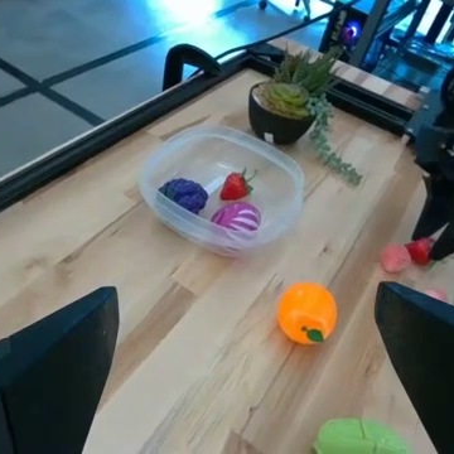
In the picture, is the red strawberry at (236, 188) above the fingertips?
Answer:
Yes.
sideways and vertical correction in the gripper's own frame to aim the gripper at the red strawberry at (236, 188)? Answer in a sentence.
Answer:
Shift 2.1 centimetres right and 6.0 centimetres down.
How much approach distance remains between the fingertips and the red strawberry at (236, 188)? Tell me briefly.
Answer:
Something like 36.6 centimetres.
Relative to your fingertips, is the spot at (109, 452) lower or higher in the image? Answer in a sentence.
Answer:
In the image, the spot at (109, 452) appears lower than the fingertips.
